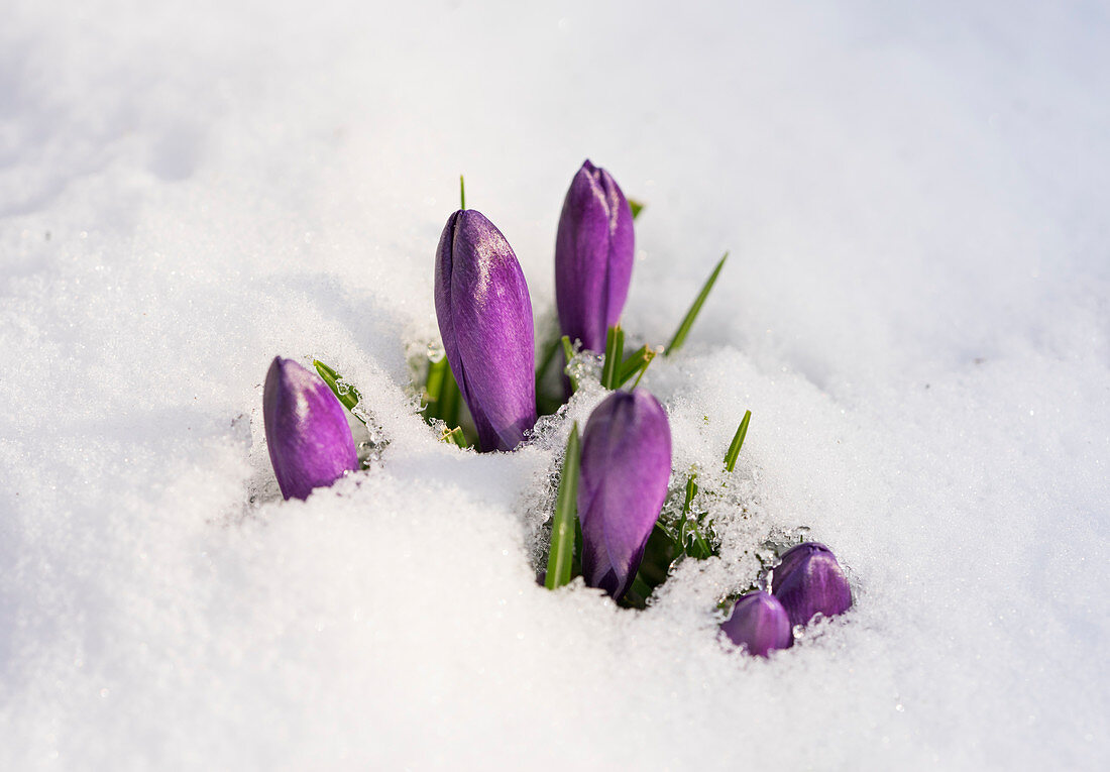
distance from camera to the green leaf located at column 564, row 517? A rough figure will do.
7 in.
